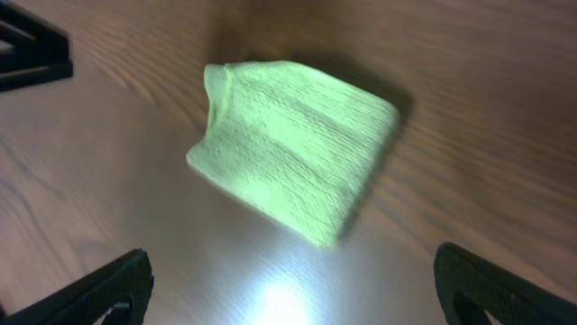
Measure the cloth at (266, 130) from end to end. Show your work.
Physical size ≈ 16.1 cm
Endpoints: (210, 103), (369, 181)
Size in pixels = sqrt((369 - 210)^2 + (181 - 103)^2) = 177 px
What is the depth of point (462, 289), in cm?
7.5
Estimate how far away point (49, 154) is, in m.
0.45
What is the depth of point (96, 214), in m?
0.38
